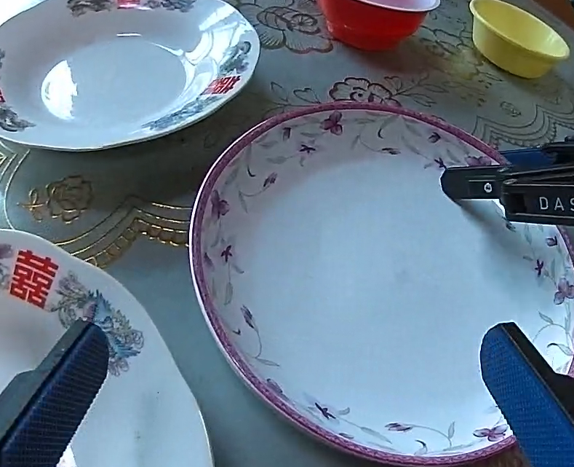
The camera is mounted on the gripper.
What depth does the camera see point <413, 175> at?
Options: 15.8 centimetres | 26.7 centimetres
26.7 centimetres
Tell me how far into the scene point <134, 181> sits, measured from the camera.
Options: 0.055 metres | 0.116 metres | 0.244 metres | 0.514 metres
0.244 metres
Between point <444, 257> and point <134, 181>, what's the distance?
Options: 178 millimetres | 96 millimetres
178 millimetres
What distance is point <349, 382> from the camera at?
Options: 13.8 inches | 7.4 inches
7.4 inches
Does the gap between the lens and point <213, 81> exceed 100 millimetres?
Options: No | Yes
Yes
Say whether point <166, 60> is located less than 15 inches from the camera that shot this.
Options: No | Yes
Yes
